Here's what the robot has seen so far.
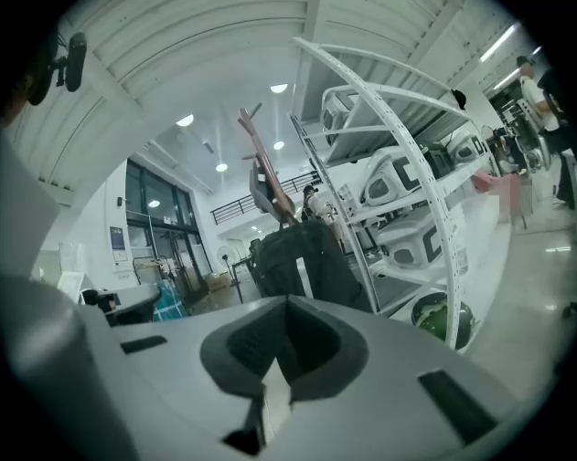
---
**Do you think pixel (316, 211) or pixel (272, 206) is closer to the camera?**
pixel (272, 206)

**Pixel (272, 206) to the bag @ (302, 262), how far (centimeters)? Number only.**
20.2

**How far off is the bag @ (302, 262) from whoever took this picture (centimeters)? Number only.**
42.2

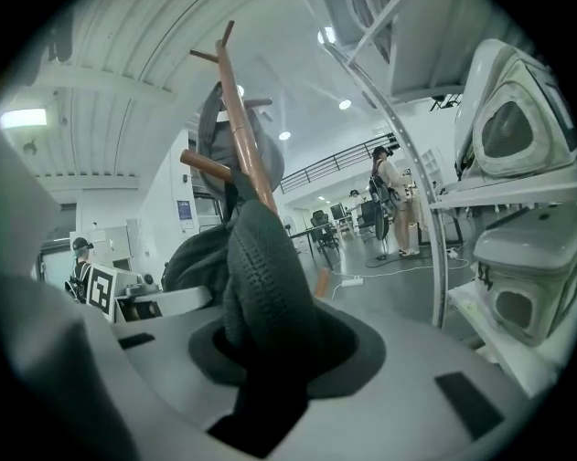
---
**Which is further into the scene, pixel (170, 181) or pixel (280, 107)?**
pixel (280, 107)

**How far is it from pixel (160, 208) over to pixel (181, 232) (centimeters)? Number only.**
63.4

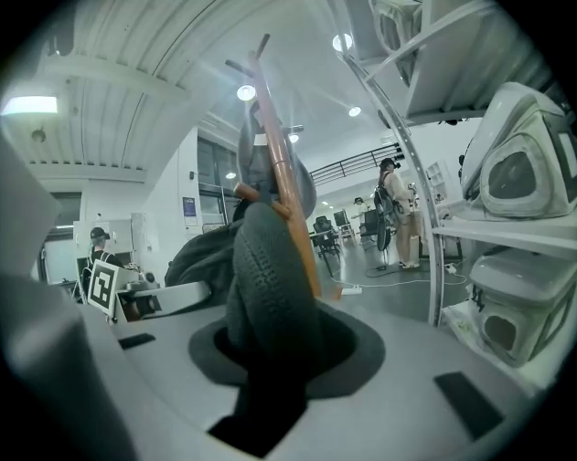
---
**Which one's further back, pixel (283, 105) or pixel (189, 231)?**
pixel (283, 105)

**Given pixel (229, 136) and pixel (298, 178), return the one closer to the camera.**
pixel (298, 178)

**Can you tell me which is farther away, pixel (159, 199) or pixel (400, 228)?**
pixel (159, 199)

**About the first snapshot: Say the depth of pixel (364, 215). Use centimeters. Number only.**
63.9

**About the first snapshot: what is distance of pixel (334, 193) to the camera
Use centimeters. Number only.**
84.0

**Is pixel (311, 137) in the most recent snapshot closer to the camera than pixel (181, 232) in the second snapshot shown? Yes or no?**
no

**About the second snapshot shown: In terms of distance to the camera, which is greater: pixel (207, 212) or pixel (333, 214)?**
pixel (333, 214)

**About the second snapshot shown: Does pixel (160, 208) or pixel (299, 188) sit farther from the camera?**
pixel (299, 188)

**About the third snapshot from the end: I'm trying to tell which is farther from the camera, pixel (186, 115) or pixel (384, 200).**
pixel (186, 115)

